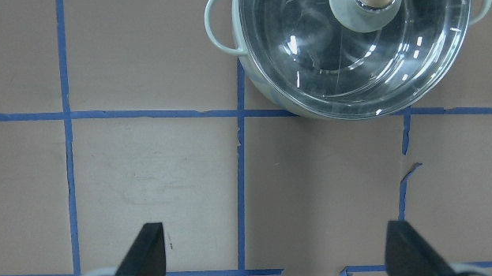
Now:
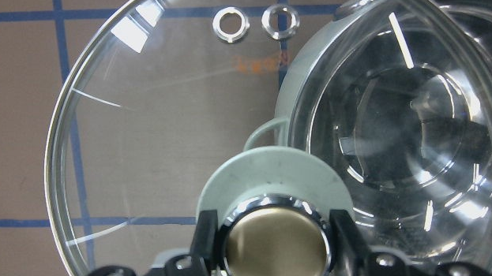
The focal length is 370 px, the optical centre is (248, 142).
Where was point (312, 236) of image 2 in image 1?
out of view
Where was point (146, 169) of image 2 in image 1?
[124, 67]
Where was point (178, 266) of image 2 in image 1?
on the gripper
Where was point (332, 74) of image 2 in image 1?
out of view
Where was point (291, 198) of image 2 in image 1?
out of view
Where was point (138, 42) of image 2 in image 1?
out of view
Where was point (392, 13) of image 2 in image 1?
out of view
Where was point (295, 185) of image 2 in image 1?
out of view
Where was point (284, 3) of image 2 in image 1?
out of view
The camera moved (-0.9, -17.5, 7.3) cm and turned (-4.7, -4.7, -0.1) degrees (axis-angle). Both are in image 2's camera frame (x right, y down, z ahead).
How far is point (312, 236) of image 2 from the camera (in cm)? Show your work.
Match in image 1: out of view, so can't triangulate
Depth by eye ≈ 13.6 cm
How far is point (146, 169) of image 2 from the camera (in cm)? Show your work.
Match in image 1: (124, 67)
Lens distortion: small
Without the rotation = (124, 67) rotated by (4.7, 4.7, 0.1) degrees = (155, 37)
Parallax in y = 37 - 169 = -132 px
Pixels from centre = 37 - 142 = -105 px
Depth = (focal length · move down - pixels from centre · move ahead) / parallax = (370 · (-17.5) - (-105) · 7.3) / (-132) = (-6475 - (-766.5)) / (-132) = -5708.5 / (-132) = 43.2 cm
